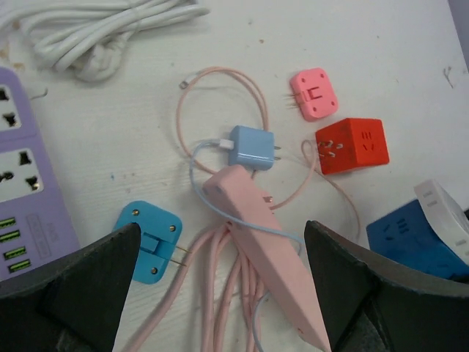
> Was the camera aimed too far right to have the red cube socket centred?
no
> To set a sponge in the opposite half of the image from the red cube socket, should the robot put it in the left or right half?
left
